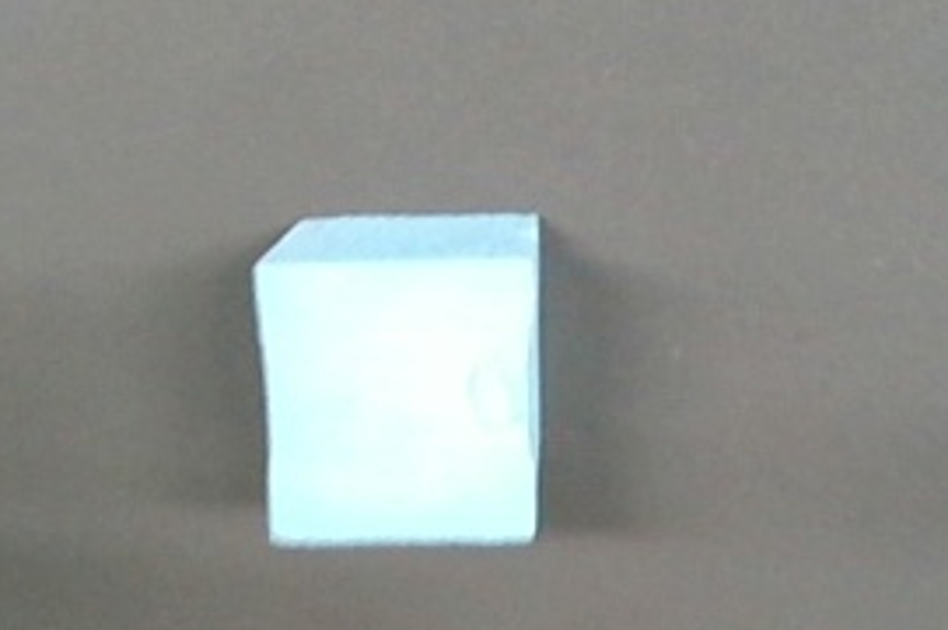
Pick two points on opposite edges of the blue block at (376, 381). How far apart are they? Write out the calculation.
Real size ≈ 5.8 cm
Edges: (265, 384), (541, 378)
Apparent size = √((541 - 265)² + (384 - 378)²) = 276 px
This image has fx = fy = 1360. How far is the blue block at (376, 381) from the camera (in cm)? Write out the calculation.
Depth = focal length × real size / apparent size = 1360 × 5.8 / 276 = 28.6 cm
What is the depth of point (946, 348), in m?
0.338
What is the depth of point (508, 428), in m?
0.284
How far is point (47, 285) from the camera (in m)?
0.343
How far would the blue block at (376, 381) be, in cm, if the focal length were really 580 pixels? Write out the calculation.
Depth = focal length × real size / apparent size = 580 × 5.8 / 276 = 12.2 cm
